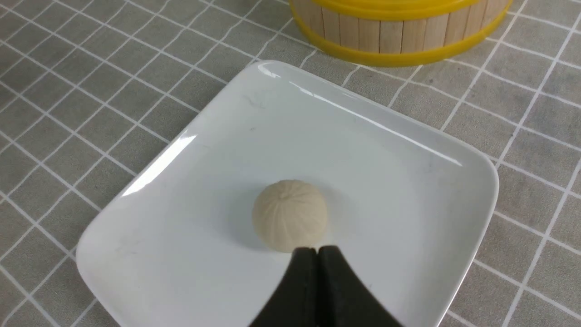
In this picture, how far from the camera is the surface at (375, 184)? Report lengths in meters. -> around 0.298 meters
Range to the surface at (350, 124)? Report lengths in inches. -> around 13.0 inches
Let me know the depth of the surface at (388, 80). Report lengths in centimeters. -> around 34.1 centimeters
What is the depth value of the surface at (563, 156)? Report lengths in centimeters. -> around 28.1 centimeters
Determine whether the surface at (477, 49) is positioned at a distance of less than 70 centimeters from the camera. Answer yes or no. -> yes
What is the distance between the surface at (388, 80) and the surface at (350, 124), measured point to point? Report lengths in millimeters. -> around 51 millimeters
